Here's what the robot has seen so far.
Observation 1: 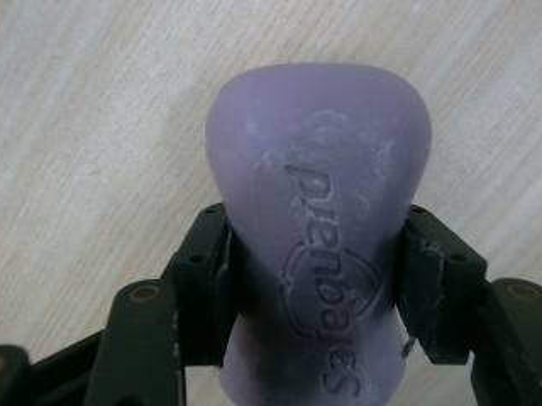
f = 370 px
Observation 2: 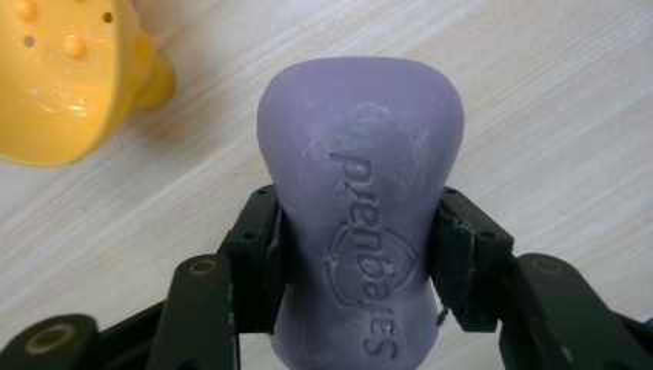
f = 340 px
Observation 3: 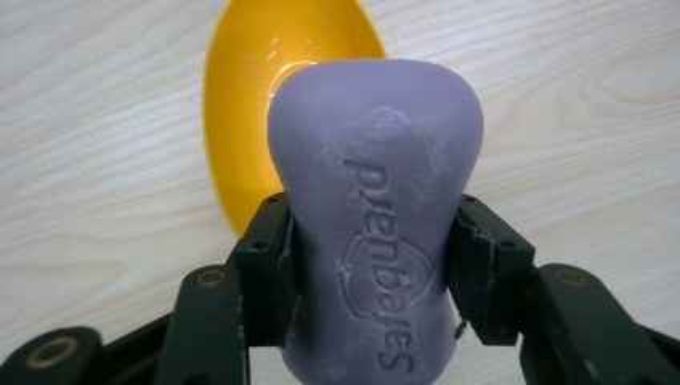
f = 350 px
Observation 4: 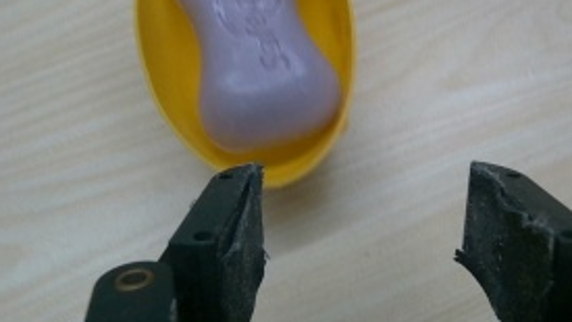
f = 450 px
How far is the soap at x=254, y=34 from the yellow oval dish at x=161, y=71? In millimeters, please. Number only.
35
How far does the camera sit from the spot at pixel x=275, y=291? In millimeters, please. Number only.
183
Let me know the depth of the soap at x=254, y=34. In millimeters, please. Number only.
154
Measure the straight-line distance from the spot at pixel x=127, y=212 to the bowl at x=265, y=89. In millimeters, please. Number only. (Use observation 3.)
104
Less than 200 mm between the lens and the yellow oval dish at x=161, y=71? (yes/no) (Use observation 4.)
yes
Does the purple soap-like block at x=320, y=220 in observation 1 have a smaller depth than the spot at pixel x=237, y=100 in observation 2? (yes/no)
yes
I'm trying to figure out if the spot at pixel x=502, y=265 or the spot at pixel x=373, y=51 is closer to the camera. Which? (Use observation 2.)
spot at pixel x=502, y=265
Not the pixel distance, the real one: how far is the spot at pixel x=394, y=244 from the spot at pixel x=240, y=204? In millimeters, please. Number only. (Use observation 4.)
118
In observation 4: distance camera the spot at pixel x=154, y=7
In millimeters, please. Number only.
168
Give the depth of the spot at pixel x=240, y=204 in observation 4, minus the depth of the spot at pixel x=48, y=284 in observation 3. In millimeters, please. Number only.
-98
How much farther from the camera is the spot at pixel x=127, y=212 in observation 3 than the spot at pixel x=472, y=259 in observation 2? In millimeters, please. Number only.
112
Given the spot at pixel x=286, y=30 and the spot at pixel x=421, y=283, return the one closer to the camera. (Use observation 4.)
spot at pixel x=286, y=30
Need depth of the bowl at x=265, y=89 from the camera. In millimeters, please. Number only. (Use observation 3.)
150
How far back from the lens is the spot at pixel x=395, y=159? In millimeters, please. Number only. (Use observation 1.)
72
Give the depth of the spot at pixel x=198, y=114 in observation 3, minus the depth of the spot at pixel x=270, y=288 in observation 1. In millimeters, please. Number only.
105
